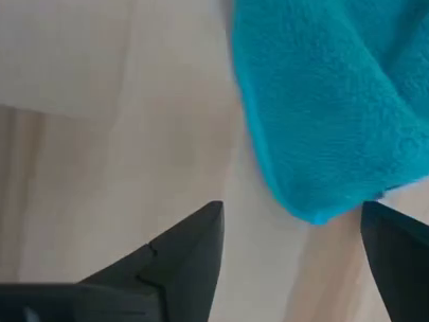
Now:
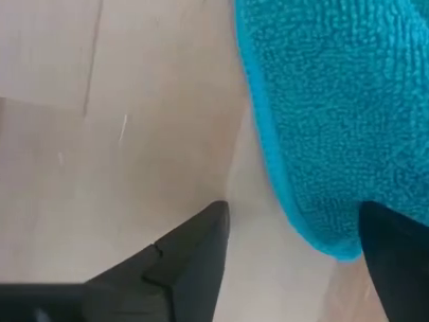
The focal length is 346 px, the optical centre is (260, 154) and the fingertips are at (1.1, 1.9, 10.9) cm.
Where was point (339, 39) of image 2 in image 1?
[314, 65]
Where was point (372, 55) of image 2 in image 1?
[336, 76]
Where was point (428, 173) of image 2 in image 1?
[374, 157]
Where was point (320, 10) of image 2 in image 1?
[301, 45]
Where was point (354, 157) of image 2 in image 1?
[322, 148]
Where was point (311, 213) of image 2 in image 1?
[291, 190]
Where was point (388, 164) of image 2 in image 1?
[346, 152]
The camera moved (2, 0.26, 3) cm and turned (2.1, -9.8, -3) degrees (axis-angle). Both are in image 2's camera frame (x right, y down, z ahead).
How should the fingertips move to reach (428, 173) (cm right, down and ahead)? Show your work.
In image 1: (374, 157)
Lens distortion: small, but the point shifts too little to triangulate reliably
Depth by eye ≈ 10.5 cm
Right of the camera = (x − centre x) × depth / focal length = (428 − 260) × 10.5 / 346 = 5.1 cm
Down from the camera = (y − centre y) × depth / focal length = (173 − 154) × 10.5 / 346 = 0.6 cm
Offset = (right, down, depth) − fingertips = (5.1, 0.6, 10.5) − (1.1, 1.9, 10.9) = (4.0, -1.3, -0.4) cm
Would the fingertips close on that exact spot? maybe
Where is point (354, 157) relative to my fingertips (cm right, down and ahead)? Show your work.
In image 1: (322, 148)
Lens distortion: small
Without the rotation = (322, 148) rotated by (-2.1, 9.8, 3) degrees = (386, 166)
Parallax in x = 386 − 354 = 32 px
Pixels from centre = 386 − 260 = 126 px
Depth = (focal length × move right − pixels from centre × move ahead) / parallax = (346 × 2 − 126 × 3) / 32 = (692 − 378) / 32 = 314 / 32 = 9.8 cm
Right of the camera = (x − centre x) × depth / focal length = (354 − 260) × 9.8 / 346 = 2.7 cm
Down from the camera = (y − centre y) × depth / focal length = (157 − 154) × 9.8 / 346 = 0.1 cm
Offset = (right, down, depth) − fingertips = (2.7, 0.1, 9.8) − (1.1, 1.9, 10.9) = (1.6, -1.8, -1.1) cm
Would the fingertips close on that exact spot? no
